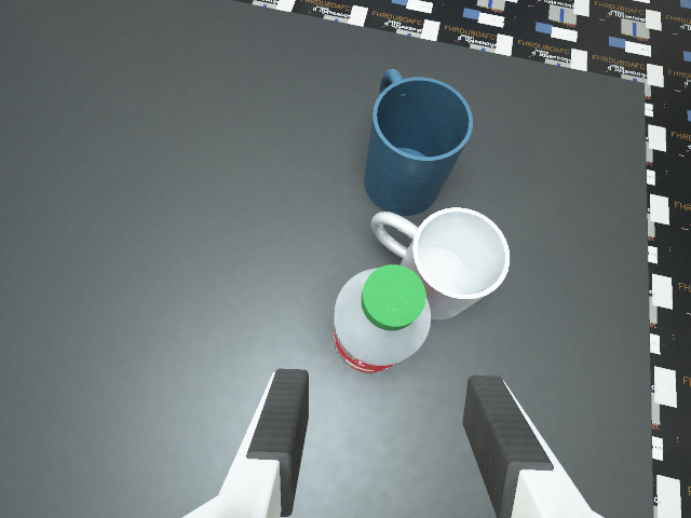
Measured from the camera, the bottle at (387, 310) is one hundred eighty-seven millimetres away.
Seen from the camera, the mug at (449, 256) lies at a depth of three hundred fifty-seven millimetres.
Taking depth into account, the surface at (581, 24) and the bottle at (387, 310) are two thousand sixteen millimetres apart.
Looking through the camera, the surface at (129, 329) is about three hundred thirty-one millimetres away.
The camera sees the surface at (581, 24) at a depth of one thousand six hundred fifty-six millimetres.
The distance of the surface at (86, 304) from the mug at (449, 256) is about three hundred fourteen millimetres.
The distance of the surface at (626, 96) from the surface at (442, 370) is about three hundred fifty-seven millimetres.
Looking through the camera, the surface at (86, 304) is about three hundred thirty-seven millimetres away.
